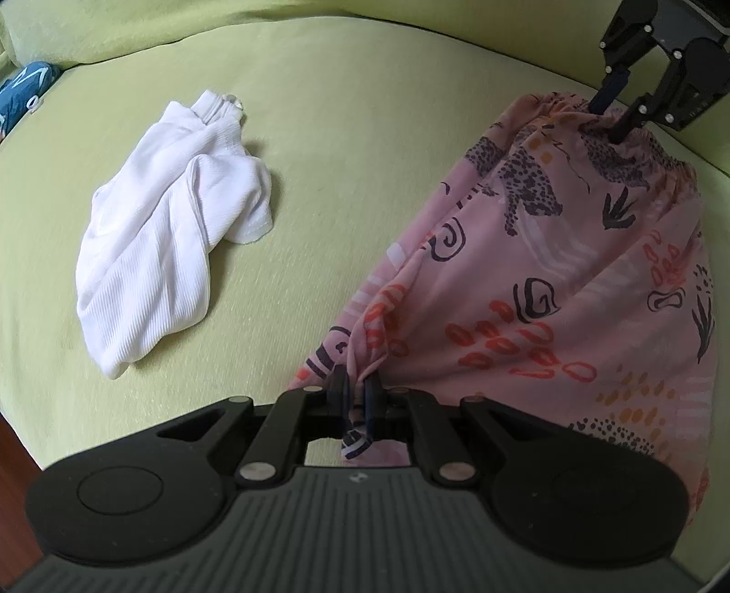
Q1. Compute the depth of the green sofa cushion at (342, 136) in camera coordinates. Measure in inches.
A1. 10 in

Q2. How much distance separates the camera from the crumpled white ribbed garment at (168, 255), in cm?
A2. 16 cm

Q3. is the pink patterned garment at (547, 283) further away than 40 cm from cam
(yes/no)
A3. no

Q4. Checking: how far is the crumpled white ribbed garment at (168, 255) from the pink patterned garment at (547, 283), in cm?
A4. 21 cm

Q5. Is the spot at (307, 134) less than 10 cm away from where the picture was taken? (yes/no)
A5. no

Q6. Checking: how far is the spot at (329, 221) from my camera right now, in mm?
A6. 207 mm

